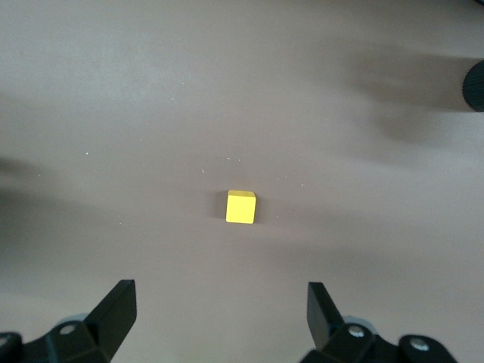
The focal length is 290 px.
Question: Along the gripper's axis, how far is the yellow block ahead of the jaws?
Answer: 35.7 cm.

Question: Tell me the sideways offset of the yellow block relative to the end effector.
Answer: Right by 0.9 cm.

